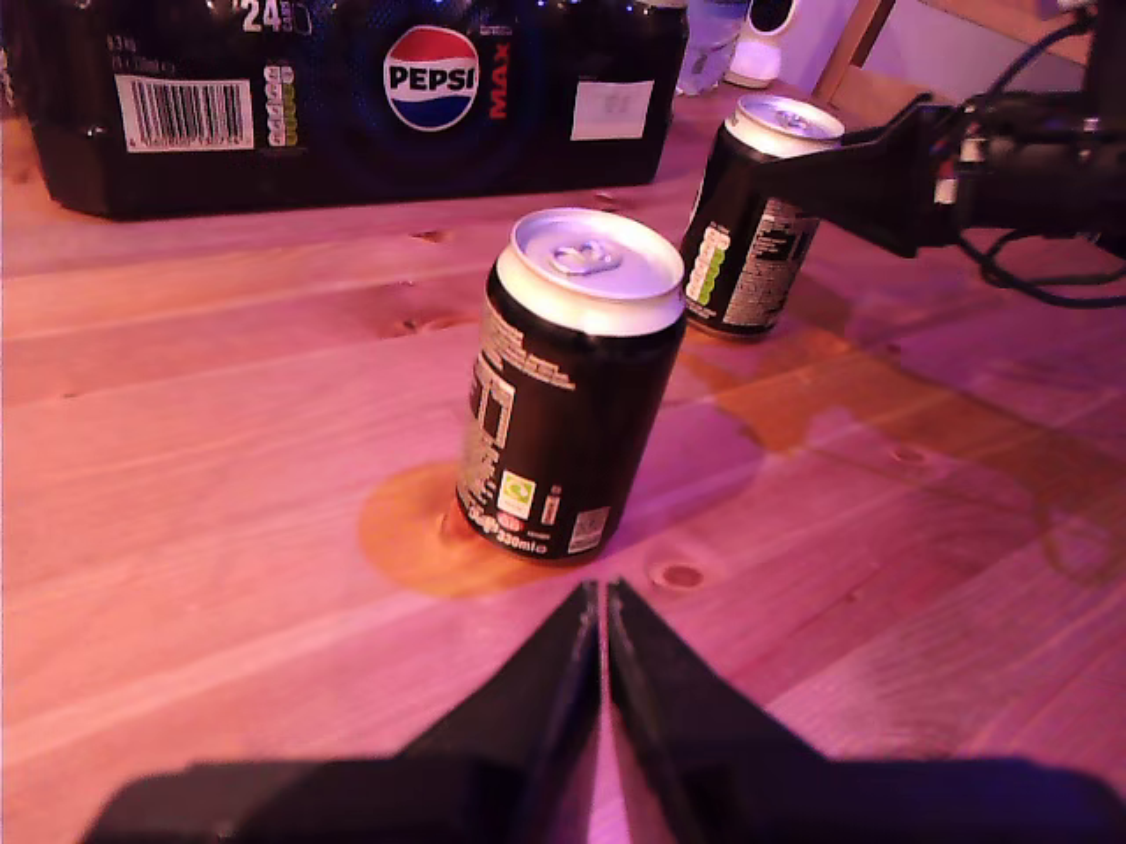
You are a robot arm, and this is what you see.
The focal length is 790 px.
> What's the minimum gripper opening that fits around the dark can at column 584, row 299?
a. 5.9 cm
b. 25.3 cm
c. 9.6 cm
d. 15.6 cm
a
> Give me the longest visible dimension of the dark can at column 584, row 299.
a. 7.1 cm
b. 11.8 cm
b
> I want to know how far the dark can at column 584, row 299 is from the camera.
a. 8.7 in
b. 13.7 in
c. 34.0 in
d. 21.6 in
a
